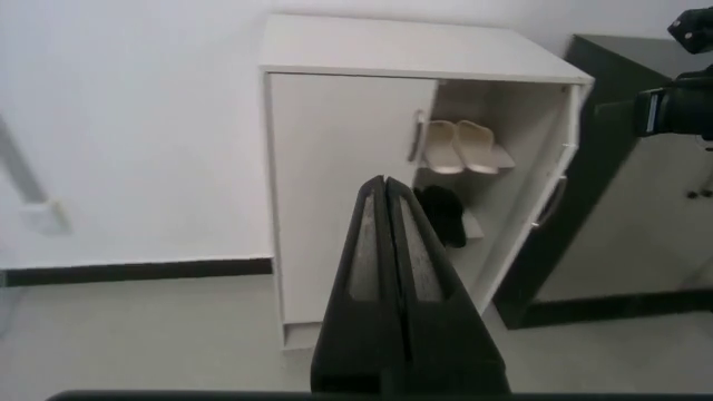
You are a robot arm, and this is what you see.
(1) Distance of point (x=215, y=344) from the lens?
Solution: ~455 millimeters
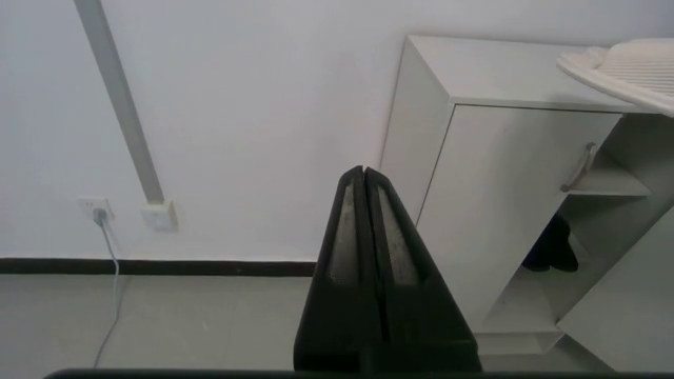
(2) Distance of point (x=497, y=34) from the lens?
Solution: ~310 millimeters
